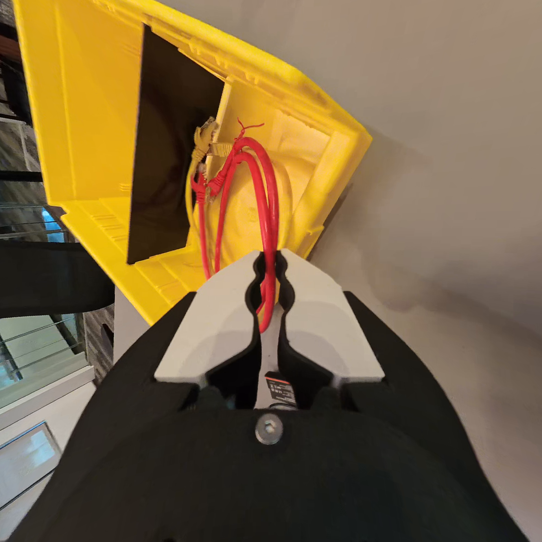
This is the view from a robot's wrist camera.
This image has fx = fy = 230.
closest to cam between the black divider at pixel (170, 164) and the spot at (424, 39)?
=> spot at (424, 39)
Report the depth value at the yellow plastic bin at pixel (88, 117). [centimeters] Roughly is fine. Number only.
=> 25
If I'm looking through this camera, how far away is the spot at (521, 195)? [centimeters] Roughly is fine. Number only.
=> 13
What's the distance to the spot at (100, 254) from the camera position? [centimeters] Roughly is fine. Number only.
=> 25
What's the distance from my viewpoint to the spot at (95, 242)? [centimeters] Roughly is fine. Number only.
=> 26
